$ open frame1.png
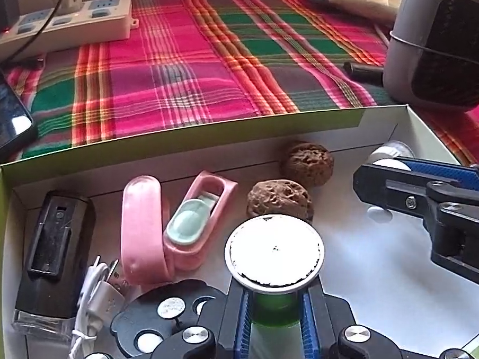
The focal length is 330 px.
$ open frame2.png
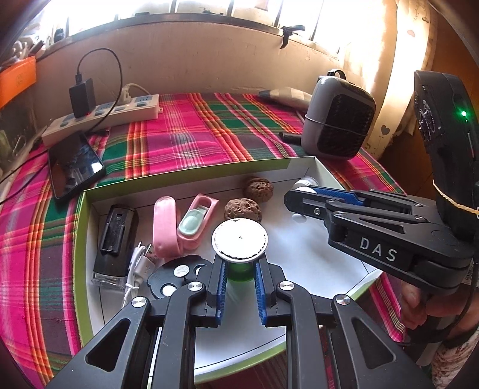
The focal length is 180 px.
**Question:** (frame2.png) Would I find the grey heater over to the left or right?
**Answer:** right

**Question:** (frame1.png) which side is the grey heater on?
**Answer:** right

